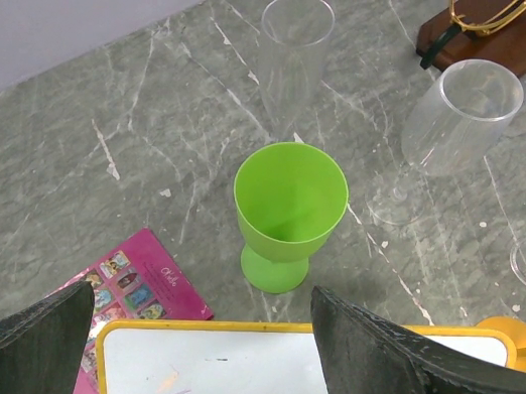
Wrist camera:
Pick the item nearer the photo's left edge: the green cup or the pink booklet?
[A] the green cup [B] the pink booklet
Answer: B
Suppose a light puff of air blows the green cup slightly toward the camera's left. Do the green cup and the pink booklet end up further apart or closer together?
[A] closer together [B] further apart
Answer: A
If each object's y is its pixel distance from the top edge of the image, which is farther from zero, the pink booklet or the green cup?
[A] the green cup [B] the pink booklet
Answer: B
